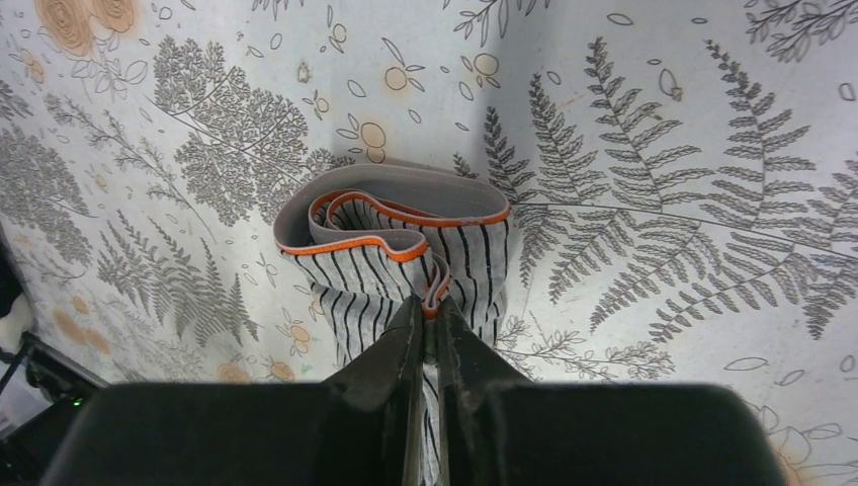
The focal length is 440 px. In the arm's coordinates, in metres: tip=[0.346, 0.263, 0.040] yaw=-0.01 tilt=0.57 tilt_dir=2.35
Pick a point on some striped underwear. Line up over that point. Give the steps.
Striped underwear: pixel (392, 233)
Spot straight below the gripper: (466, 257)
Error right in the picture: about -0.009 m
Error up in the picture: about 0.028 m
Picture right, in the arm's axes = (cos(yaw), sin(yaw)) = (cos(-0.01), sin(-0.01)) = (1.000, -0.010)
Picture up, in the arm's axes = (-sin(yaw), cos(yaw)) = (0.010, 1.000)
Move = error right * picture right + error up * picture up = -0.009 * (1.000, -0.010) + 0.028 * (0.010, 1.000) = (-0.009, 0.028) m
Target = tip + move = (0.346, 0.263) + (-0.009, 0.028) = (0.337, 0.291) m
Length of the move = sqrt((-0.009)^2 + 0.028^2) = 0.029 m
Lined up before moving (within 0.02 m)? 0.029 >= 0.02, so no
